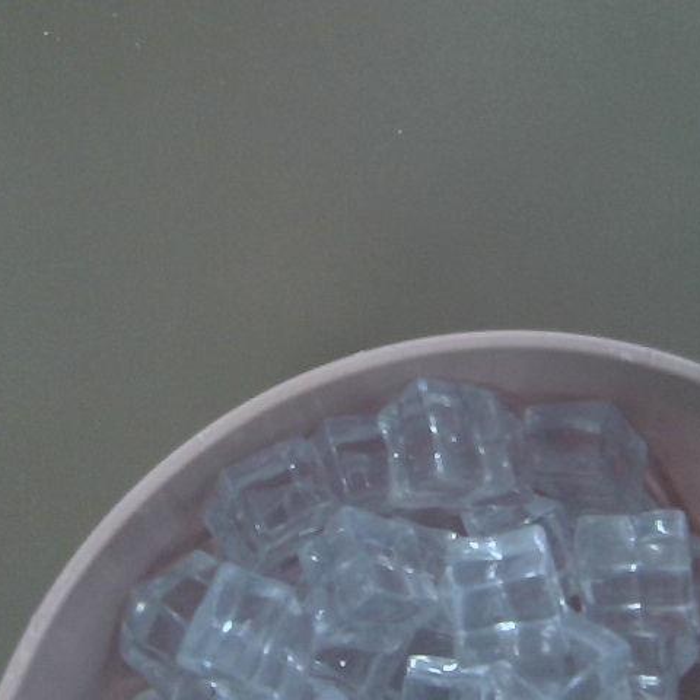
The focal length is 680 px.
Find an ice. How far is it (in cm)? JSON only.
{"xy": [585, 455], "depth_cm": 15.6}
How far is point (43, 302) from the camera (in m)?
0.229
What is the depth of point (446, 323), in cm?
22.9
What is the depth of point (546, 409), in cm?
15.3
